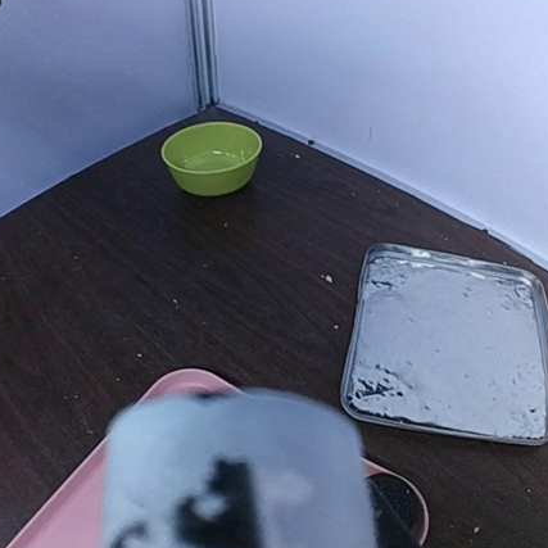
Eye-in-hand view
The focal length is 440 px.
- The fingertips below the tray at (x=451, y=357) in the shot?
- Yep.
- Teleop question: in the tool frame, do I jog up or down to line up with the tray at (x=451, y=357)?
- Down.
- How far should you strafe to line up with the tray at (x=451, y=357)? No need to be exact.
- Right: 15 centimetres.
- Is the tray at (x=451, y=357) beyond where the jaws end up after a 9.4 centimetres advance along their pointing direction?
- Yep.
